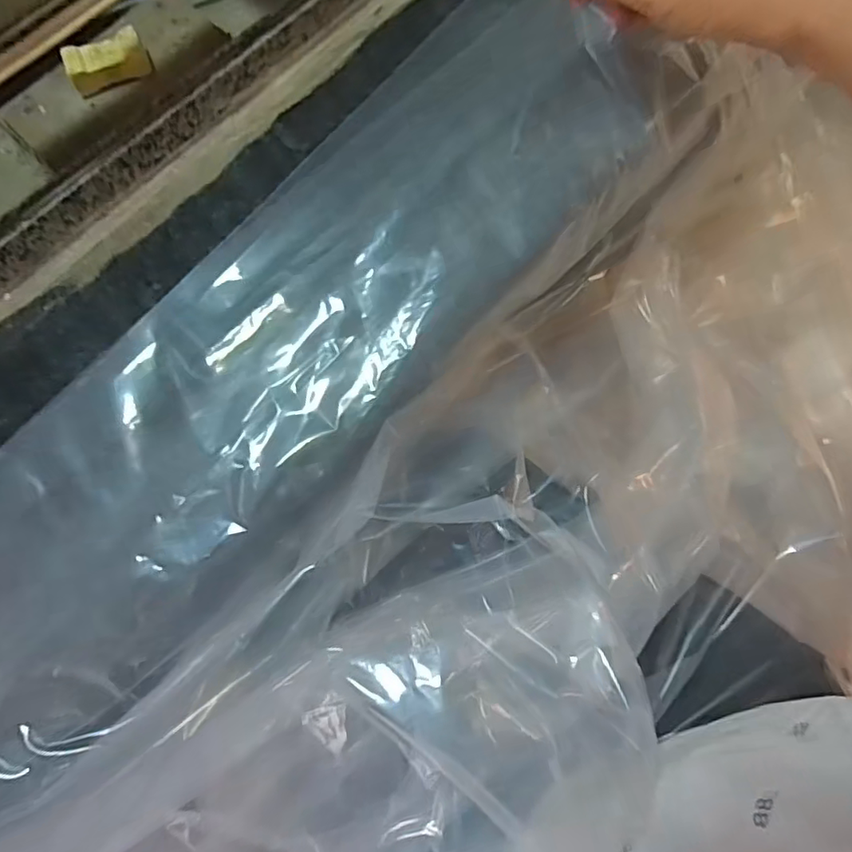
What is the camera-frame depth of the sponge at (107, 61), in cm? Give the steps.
Edge pixels: (67, 75), (145, 47)
True span across the line of sight ≈ 5.3 cm
Span in the image = √((145 − 67)² + (75 − 47)²) = 83 px
Focal length ≈ 560 px
Depth = focal length × true span / span in the image = 560 × 5.3 / 83 = 35.8 cm
